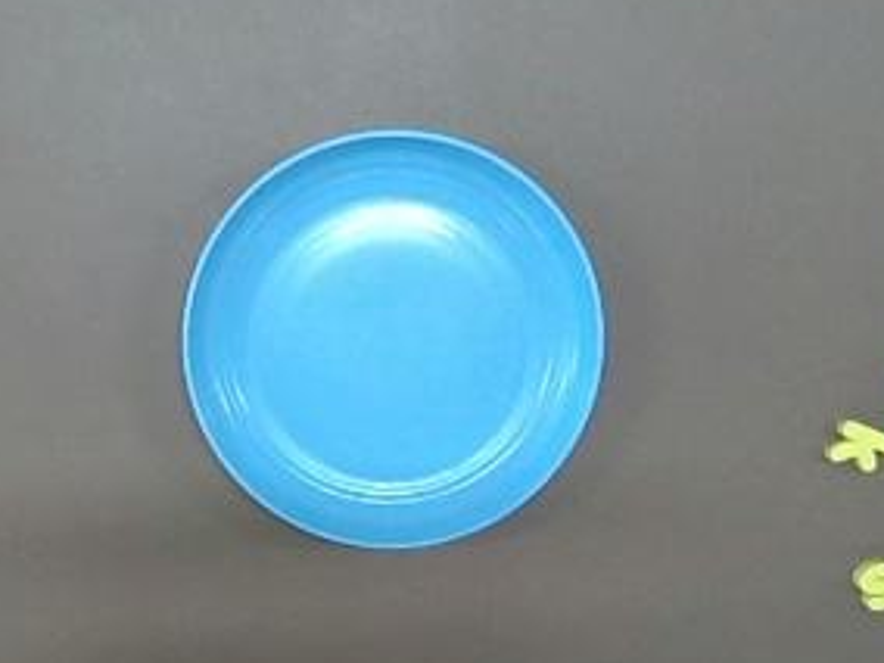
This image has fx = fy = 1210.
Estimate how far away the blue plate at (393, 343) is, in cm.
56.9
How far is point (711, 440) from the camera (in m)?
0.599
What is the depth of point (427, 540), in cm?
58.1
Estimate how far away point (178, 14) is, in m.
0.569
